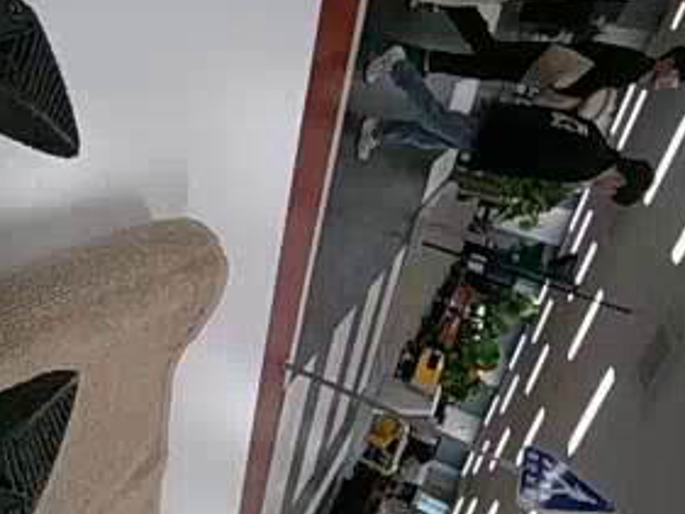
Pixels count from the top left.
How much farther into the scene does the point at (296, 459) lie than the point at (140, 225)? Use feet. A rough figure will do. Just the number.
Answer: 15
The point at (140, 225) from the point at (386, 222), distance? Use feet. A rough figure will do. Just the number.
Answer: 16
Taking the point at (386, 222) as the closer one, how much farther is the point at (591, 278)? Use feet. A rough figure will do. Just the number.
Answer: 15
